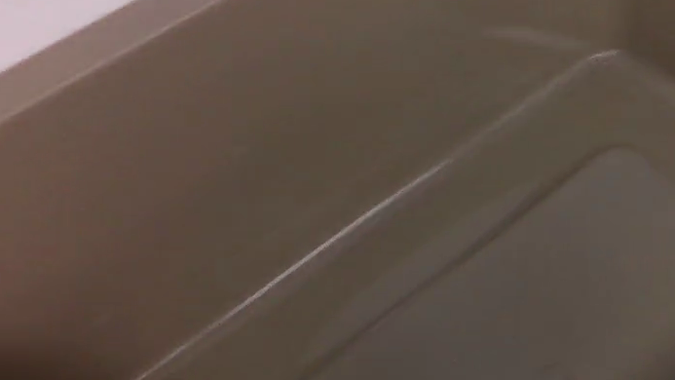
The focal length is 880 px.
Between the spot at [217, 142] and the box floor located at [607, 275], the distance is 122 millimeters.
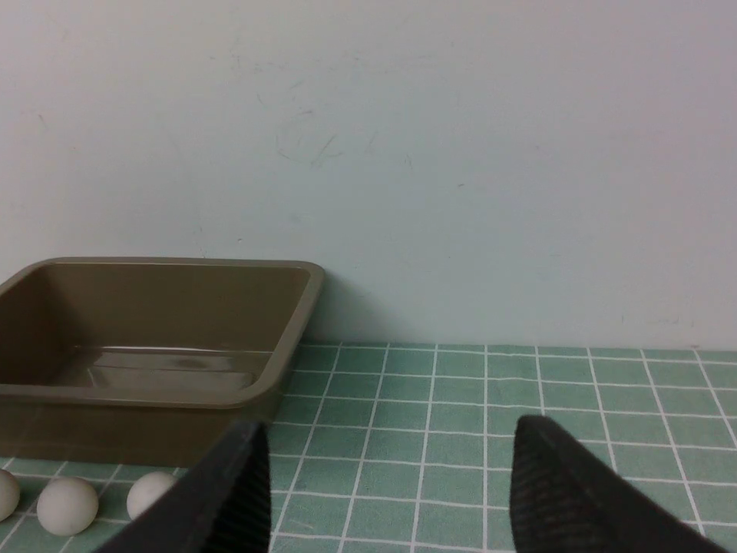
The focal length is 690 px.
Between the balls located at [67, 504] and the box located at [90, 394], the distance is 79 millimeters.
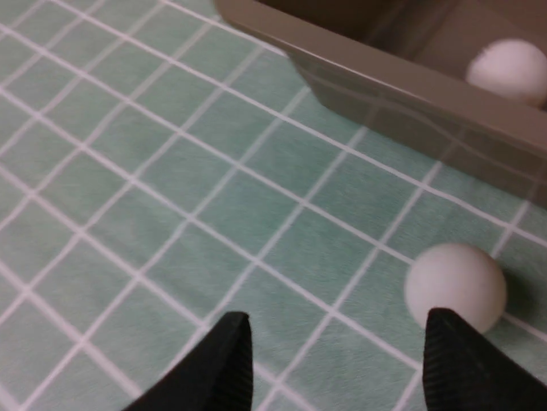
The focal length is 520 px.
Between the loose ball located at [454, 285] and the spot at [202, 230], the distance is 155 millimeters.
